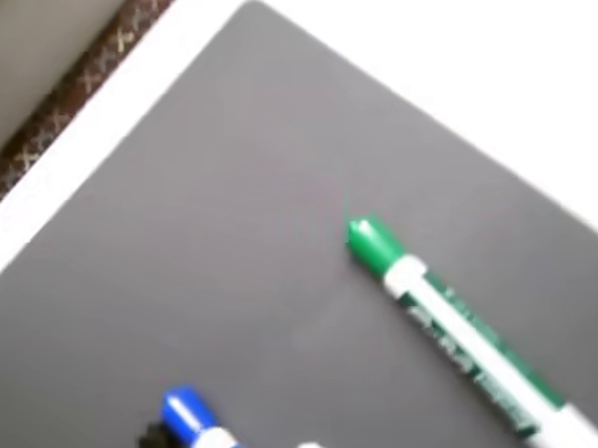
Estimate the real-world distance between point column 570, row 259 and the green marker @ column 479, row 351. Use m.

~0.055 metres

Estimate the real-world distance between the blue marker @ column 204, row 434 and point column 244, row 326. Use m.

~0.053 metres

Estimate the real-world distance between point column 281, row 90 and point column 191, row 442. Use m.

~0.191 metres

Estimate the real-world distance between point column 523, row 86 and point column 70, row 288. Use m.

~0.271 metres

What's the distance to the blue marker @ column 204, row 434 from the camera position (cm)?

Its depth is about 21.0 centimetres.

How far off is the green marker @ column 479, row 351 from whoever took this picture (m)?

Approximately 0.184 metres.

